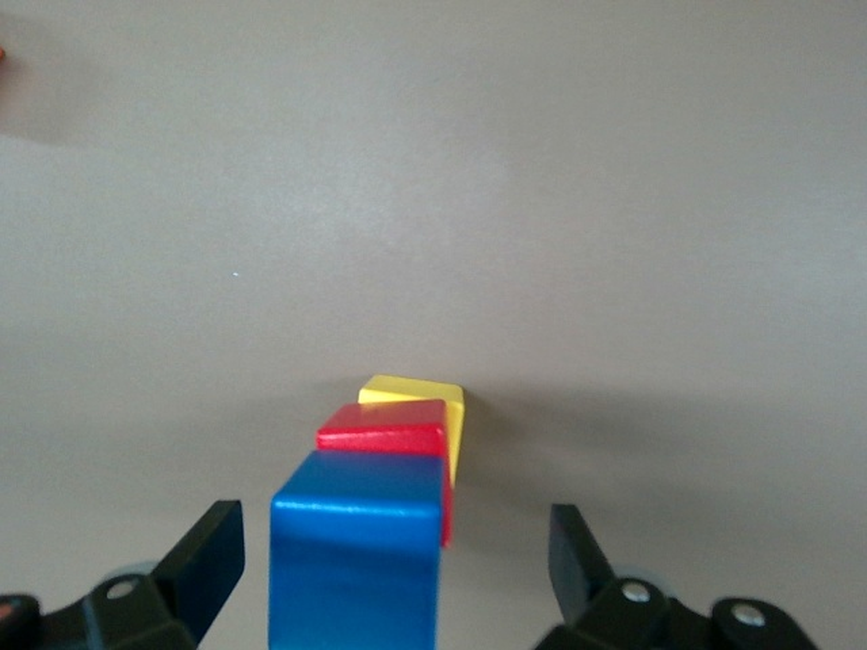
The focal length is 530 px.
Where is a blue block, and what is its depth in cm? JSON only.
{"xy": [356, 517], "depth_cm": 14.8}
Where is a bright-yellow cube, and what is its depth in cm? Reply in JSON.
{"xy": [384, 386], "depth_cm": 26.6}
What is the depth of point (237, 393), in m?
0.301
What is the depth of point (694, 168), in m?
0.284
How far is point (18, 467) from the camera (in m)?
0.309
